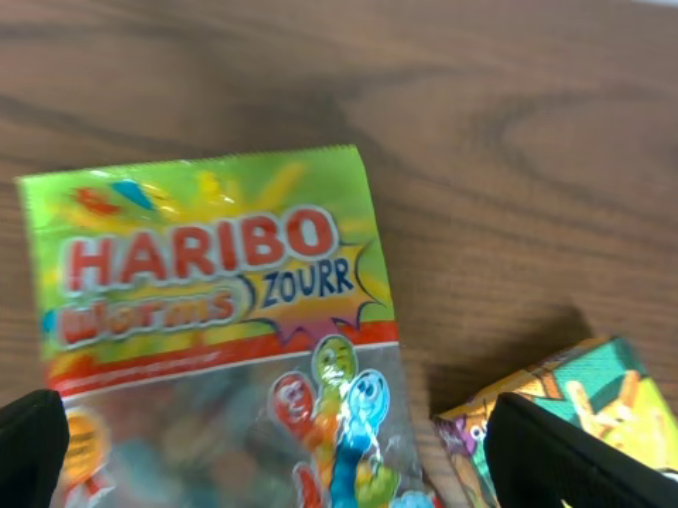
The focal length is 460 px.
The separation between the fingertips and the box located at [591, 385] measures 0.14 meters.
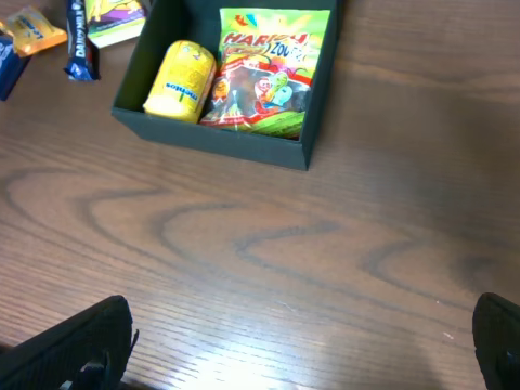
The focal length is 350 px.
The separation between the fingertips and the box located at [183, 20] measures 0.45 meters.
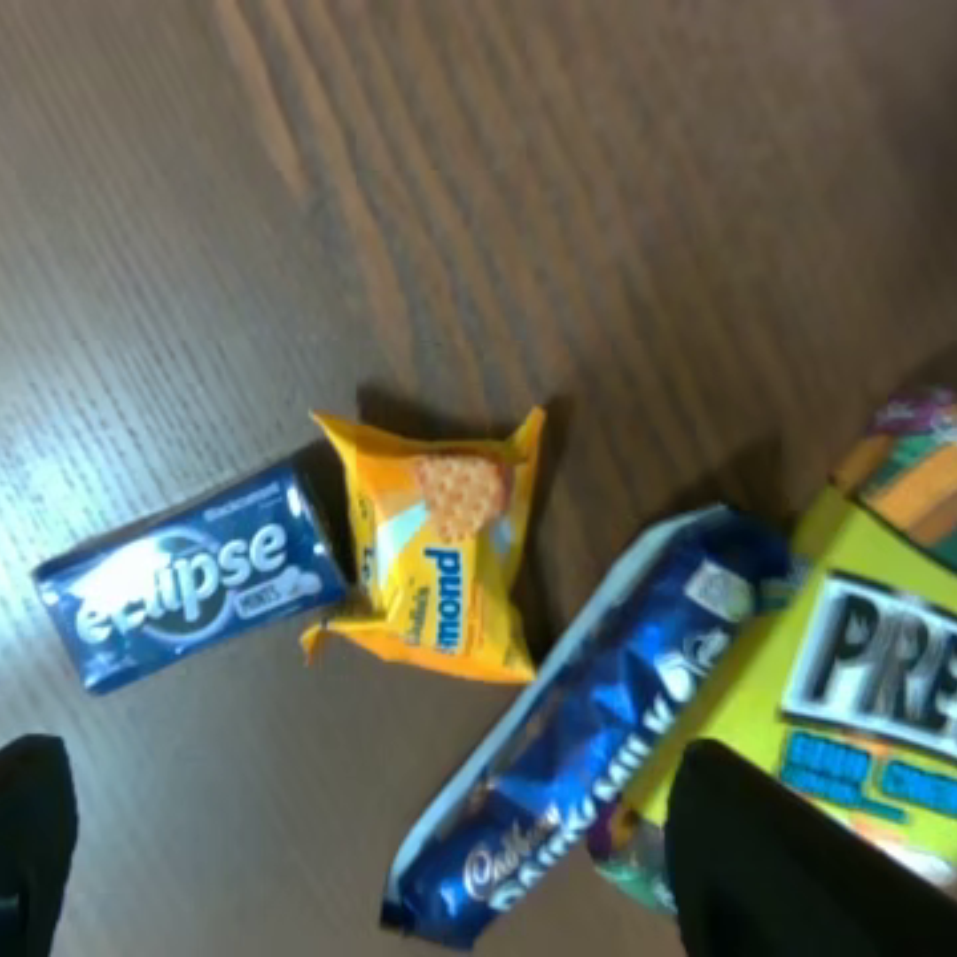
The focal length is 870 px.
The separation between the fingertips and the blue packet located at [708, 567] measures 0.15 meters.
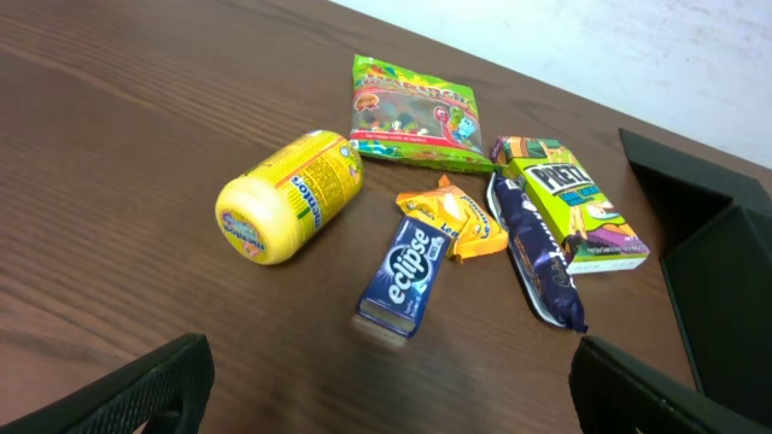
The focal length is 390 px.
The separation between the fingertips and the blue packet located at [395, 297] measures 0.14 meters.
